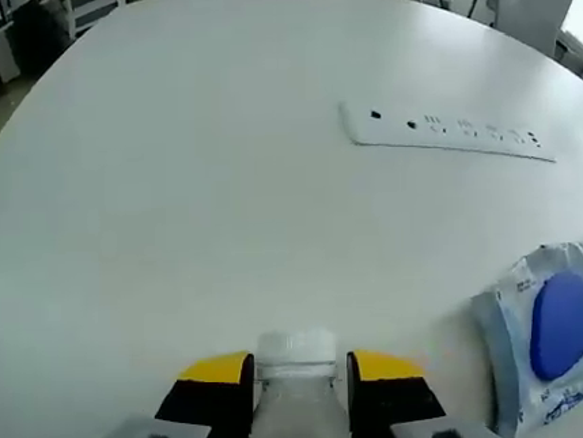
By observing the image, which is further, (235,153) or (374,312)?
(235,153)

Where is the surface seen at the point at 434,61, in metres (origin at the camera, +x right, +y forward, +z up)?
(0.198, 0.324, 0.223)

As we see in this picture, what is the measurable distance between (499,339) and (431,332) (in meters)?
0.042

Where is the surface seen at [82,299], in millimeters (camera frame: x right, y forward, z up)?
(-130, 138, -48)

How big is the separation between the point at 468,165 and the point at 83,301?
12.13 inches

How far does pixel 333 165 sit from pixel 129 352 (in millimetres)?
178

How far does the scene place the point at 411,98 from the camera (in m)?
0.258

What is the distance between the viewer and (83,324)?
0.427ft

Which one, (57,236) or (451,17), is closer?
(57,236)

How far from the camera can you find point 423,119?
241mm

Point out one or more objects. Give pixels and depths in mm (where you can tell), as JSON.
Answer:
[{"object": "white power strip", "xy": [450, 132], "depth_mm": 235}, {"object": "blue-printed clear plastic packet", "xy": [557, 328]}]

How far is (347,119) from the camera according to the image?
0.753 ft

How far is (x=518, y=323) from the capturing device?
0.411 feet

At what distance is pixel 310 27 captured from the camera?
34.4 cm

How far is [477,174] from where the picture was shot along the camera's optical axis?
209 millimetres

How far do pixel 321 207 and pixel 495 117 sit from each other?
266 millimetres

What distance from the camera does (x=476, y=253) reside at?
168 mm
